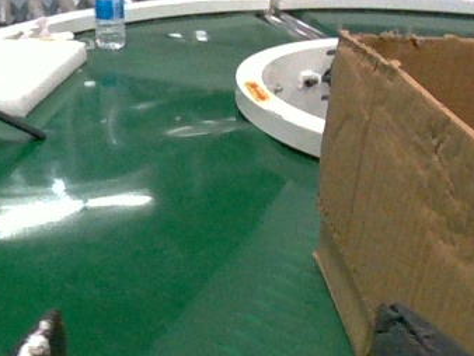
Input: The green conveyor at <133, 258>: how far in front of the fingers, along the direction the hand points, in cm?
Output: about 34.3 centimeters
Input: Would you need to slide right to line up with the green conveyor at <133, 258>? (Y/N)
Output: N
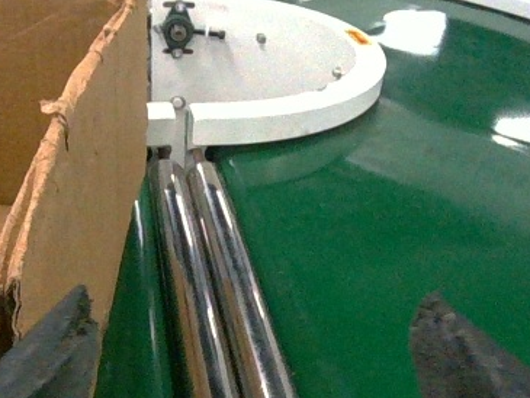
Input: The metal rails at <212, 307>: how far in front of the fingers, along the direction the hand points, in cm?
Output: about 24.4 centimeters
